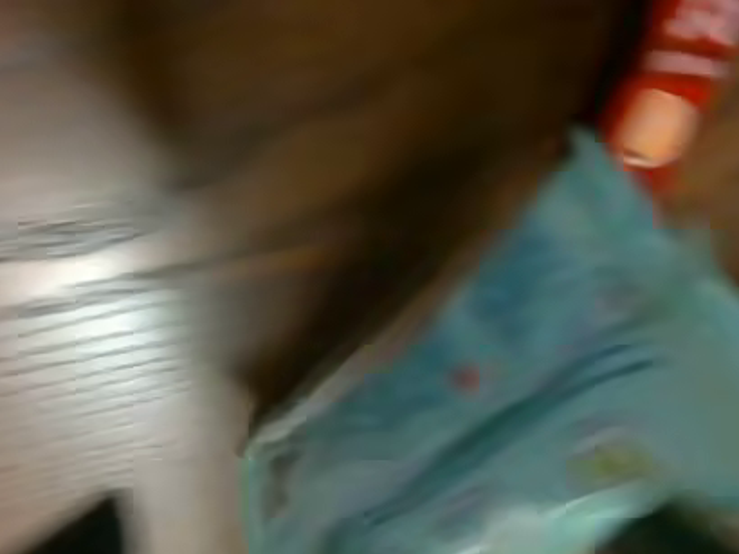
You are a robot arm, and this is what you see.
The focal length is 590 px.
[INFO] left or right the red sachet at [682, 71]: Right
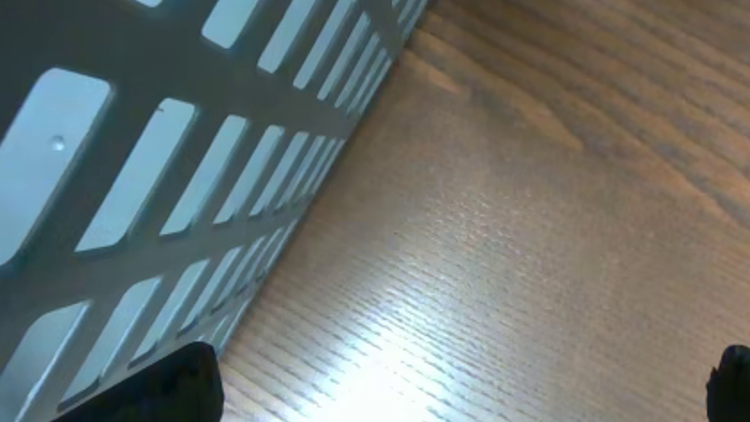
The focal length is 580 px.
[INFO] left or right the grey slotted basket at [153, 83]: Left
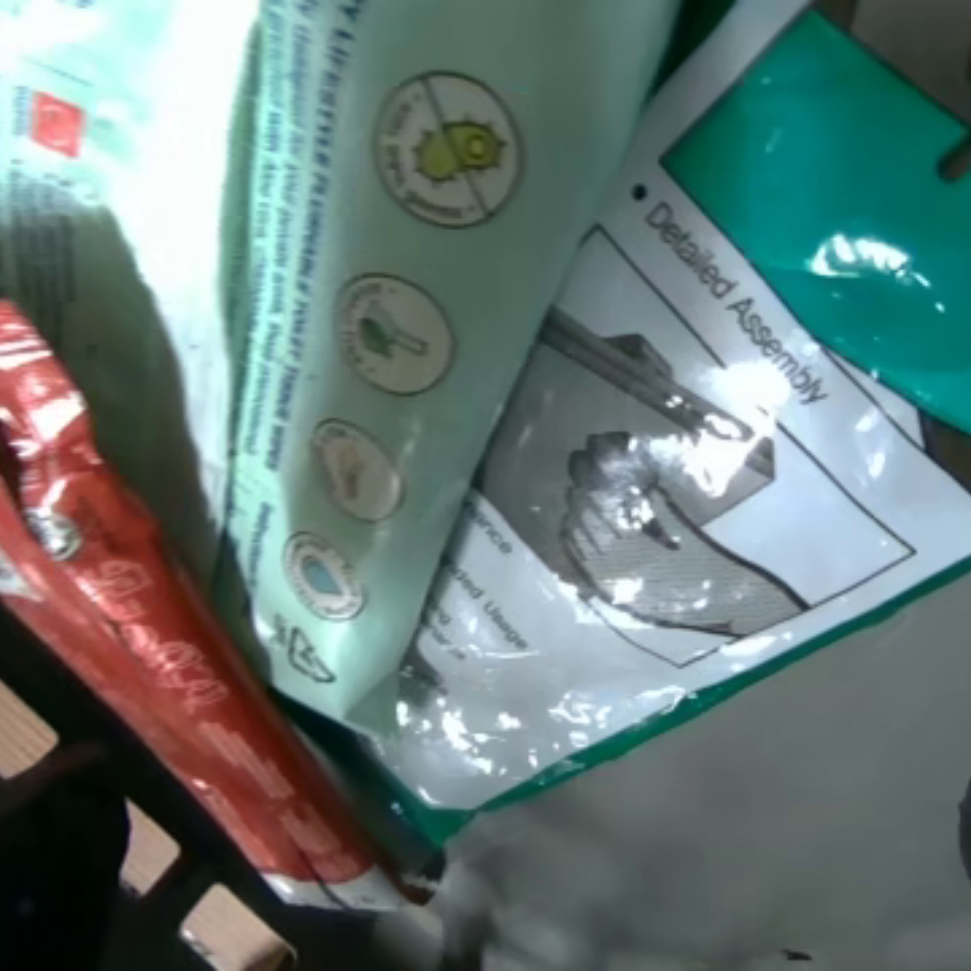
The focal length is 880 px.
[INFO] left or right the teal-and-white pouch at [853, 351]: Right
